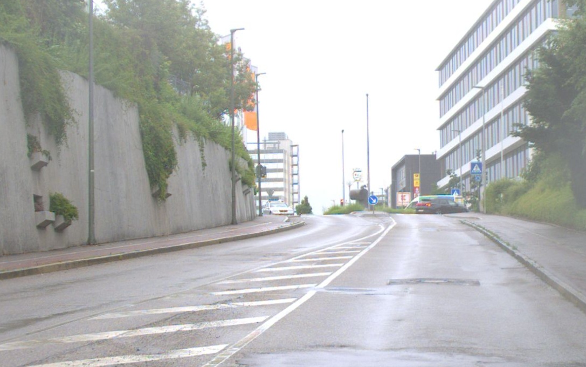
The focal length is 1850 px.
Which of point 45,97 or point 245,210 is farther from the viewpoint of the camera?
point 245,210

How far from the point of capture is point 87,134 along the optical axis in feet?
157

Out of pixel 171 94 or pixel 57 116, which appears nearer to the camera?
pixel 57 116

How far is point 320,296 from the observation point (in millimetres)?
25874

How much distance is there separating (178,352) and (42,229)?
1032 inches

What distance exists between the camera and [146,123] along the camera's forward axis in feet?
182

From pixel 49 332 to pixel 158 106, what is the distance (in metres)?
38.3

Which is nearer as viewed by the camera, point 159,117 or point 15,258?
point 15,258

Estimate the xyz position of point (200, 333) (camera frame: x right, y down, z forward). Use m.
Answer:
(-0.96, 1.54, 19.14)

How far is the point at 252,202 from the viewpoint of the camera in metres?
76.8

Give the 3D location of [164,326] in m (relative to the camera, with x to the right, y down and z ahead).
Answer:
(-1.40, 1.54, 20.14)

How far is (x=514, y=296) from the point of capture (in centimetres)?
2600

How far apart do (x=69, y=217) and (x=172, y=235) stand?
20.7 feet

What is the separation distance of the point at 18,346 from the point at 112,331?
142 cm

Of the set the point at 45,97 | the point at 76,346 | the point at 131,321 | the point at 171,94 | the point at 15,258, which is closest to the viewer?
the point at 76,346

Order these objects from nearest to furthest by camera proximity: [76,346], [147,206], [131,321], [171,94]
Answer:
1. [76,346]
2. [131,321]
3. [147,206]
4. [171,94]

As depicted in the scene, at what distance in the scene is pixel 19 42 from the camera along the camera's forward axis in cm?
4281

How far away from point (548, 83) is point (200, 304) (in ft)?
142

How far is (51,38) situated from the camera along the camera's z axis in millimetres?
46907

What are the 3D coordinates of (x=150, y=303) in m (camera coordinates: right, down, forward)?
(-1.85, 1.55, 24.16)

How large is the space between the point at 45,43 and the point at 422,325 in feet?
85.4

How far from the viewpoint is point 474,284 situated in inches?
1141

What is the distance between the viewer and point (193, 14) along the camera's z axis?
7275 centimetres
